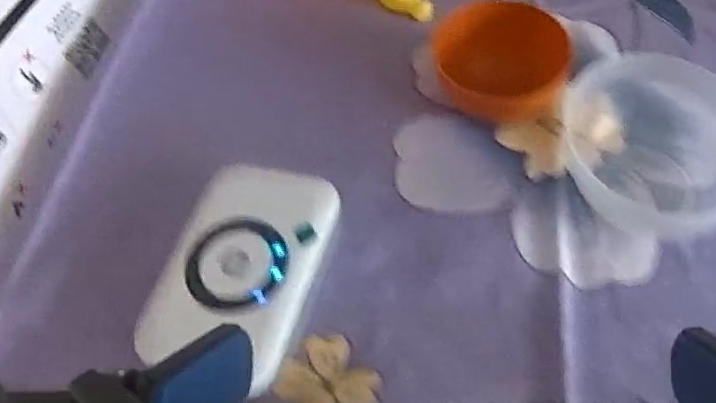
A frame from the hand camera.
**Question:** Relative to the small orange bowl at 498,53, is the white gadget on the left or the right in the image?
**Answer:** left

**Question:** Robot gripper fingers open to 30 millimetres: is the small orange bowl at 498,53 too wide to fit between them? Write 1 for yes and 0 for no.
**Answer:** 1

